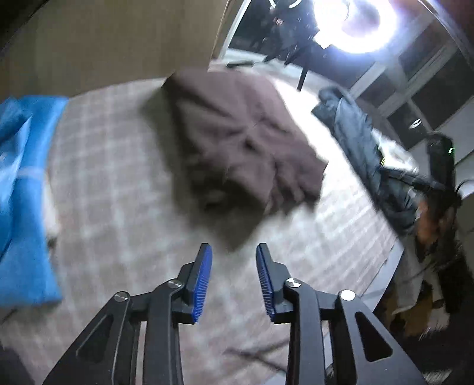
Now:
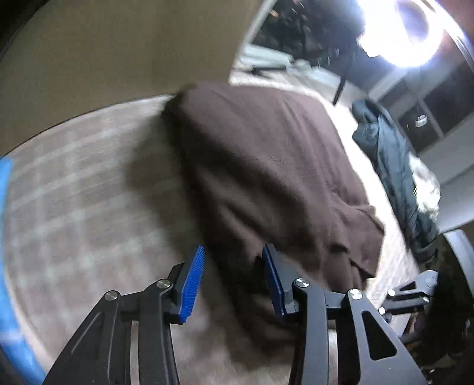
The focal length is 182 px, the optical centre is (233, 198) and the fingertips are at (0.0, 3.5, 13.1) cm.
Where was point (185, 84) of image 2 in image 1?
[175, 70]
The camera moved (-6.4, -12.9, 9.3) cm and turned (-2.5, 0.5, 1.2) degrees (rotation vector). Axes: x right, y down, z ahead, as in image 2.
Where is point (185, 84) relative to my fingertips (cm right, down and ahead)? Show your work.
Same point in image 1: (175, 70)
Lens distortion: too large to triangulate
Estimated depth ≈ 20.1 cm
Right of the camera ≈ -6.5 cm
Down from the camera ≈ -15.1 cm
From the fingertips = (right, down, depth) − fingertips = (-6.5, -15.1, 20.1) − (0.0, 3.5, 13.1) = (-6.5, -18.6, 7.0) cm
Is that point where the fingertips would close? no
